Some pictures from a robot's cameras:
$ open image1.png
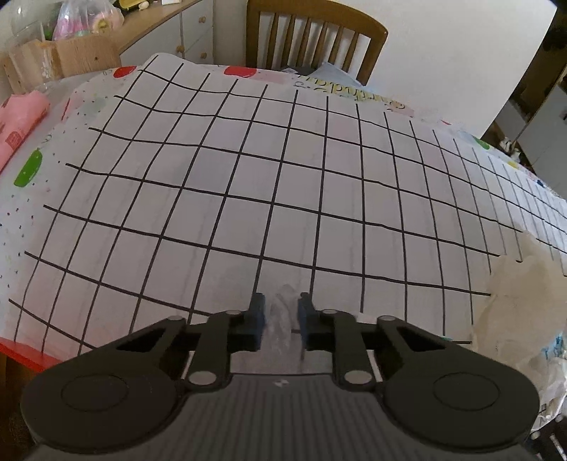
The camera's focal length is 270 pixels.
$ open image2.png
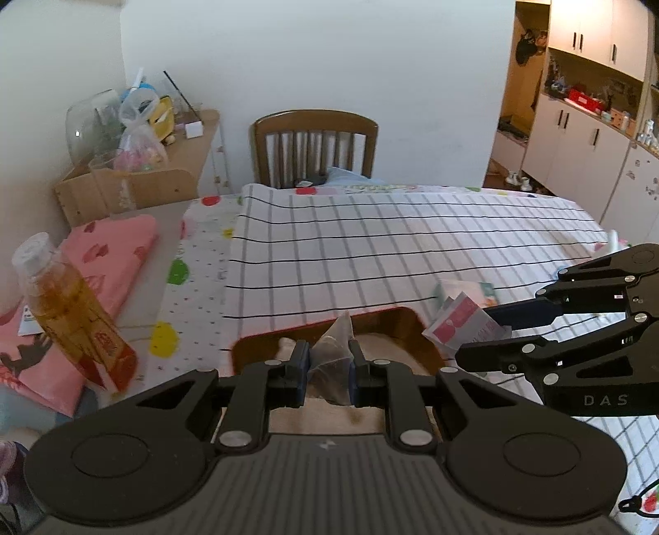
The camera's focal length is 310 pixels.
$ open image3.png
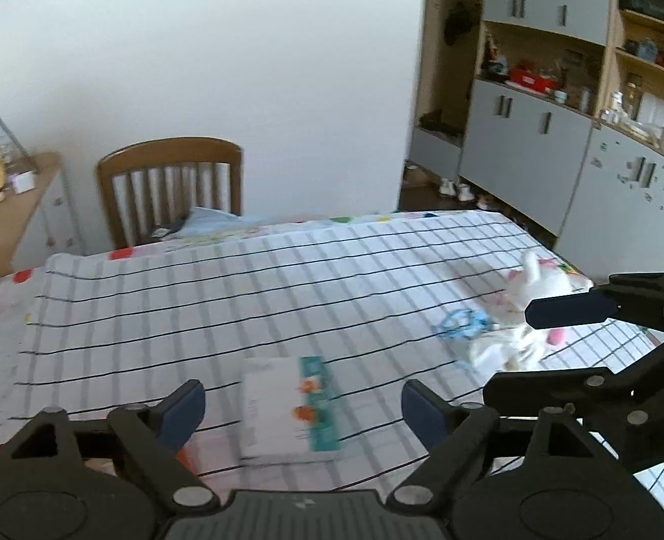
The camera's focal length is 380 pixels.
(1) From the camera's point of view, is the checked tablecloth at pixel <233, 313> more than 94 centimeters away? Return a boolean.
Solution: False
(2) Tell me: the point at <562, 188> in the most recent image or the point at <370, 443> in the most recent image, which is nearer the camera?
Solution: The point at <370, 443> in the most recent image.
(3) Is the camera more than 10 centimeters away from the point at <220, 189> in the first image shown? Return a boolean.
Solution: True
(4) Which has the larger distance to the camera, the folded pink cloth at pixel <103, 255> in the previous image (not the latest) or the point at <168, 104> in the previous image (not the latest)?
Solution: The point at <168, 104> in the previous image (not the latest).
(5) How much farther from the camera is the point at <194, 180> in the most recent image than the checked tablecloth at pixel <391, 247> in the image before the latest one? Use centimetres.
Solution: 61.8 centimeters.
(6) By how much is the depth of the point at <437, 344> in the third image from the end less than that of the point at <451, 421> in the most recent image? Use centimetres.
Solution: 3.7 centimeters.
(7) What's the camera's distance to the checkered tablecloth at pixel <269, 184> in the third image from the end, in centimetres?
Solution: 21.7 centimeters.
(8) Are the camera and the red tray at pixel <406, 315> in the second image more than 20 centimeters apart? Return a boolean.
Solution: True
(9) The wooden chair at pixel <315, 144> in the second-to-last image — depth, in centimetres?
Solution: 110.3 centimeters.
